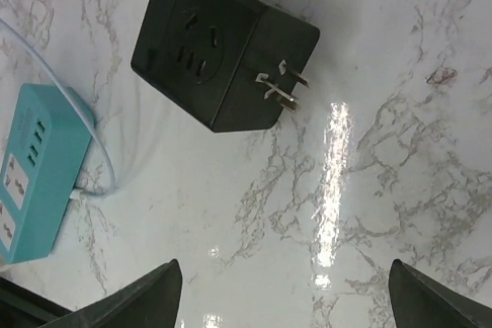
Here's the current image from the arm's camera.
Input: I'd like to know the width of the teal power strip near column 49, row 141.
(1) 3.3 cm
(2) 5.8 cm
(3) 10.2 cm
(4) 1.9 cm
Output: (2) 5.8 cm
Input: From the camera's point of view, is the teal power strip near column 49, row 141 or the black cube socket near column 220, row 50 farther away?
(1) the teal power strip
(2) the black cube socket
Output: (1) the teal power strip
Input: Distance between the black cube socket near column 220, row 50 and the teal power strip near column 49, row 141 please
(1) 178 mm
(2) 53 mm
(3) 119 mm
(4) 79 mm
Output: (1) 178 mm
